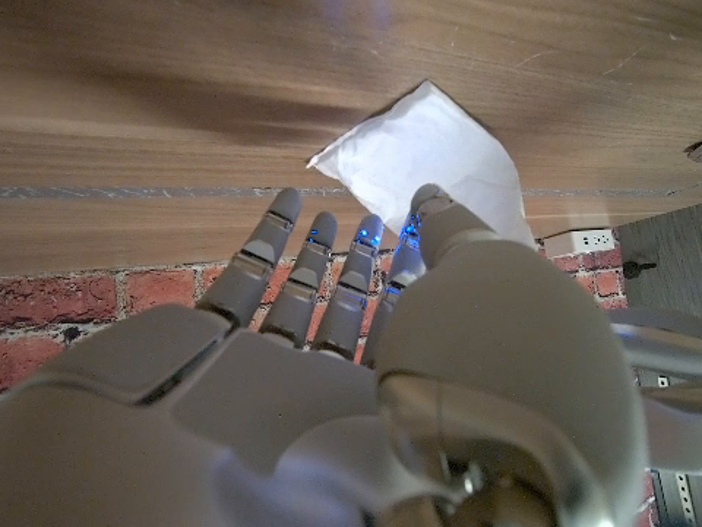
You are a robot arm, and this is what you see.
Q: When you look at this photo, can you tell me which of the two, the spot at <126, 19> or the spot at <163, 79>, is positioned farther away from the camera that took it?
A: the spot at <163, 79>
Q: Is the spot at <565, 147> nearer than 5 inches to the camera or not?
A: no
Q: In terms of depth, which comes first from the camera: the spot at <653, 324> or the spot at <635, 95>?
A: the spot at <653, 324>
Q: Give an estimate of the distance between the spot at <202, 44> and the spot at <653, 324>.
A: ~10 inches
